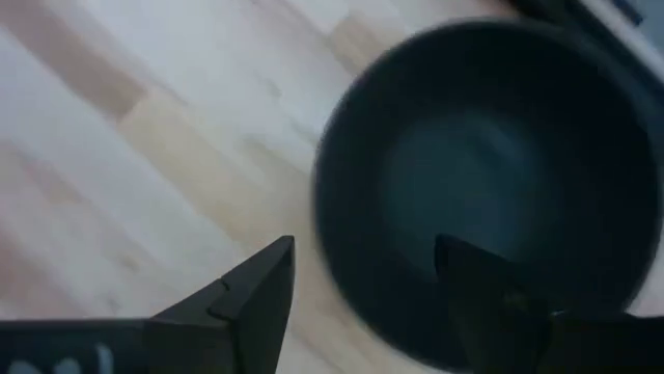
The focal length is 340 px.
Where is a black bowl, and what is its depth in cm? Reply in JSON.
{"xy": [485, 145], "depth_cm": 18.6}
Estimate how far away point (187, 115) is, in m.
0.21
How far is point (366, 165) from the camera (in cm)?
17.6
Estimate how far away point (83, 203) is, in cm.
20.5
